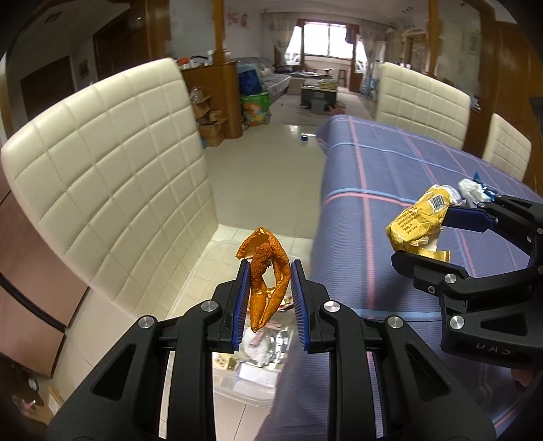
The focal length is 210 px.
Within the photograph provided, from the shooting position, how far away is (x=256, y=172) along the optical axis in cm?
168.7

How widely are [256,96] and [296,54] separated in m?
3.769

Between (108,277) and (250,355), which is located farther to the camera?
(250,355)

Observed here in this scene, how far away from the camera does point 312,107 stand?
2829 mm

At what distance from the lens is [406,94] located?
1.649ft

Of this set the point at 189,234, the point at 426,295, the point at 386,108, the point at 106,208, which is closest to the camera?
the point at 426,295

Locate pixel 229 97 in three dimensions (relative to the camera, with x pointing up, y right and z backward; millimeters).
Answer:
(1234, -425, -1859)

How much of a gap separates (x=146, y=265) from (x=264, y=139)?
2.029m

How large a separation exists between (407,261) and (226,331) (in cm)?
10.6

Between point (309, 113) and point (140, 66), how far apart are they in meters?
3.037

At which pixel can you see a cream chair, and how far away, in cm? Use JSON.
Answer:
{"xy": [112, 190], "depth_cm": 26.0}

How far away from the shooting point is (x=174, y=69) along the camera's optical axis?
0.315 meters

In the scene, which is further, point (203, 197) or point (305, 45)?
point (305, 45)

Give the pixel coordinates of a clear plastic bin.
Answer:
[238,380]

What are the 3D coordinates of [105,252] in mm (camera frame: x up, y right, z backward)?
(-54, -261, -250)

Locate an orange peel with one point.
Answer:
[266, 268]

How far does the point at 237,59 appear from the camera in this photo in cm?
323.2

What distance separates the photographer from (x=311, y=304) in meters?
0.080

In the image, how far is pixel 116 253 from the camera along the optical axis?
0.907ft

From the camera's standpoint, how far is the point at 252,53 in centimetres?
375.9
